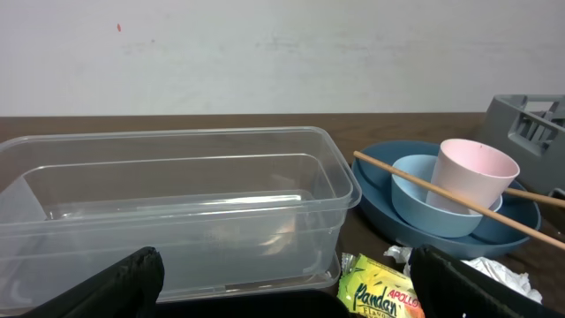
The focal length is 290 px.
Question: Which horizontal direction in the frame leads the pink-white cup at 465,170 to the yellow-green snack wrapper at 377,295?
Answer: left

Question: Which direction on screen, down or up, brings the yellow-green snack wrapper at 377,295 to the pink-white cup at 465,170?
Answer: up

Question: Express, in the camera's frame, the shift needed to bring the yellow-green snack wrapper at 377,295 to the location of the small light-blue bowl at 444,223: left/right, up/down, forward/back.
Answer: right 3.6 inches / up 1.7 inches / forward 2.6 inches

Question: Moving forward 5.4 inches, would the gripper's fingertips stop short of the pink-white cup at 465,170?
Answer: yes

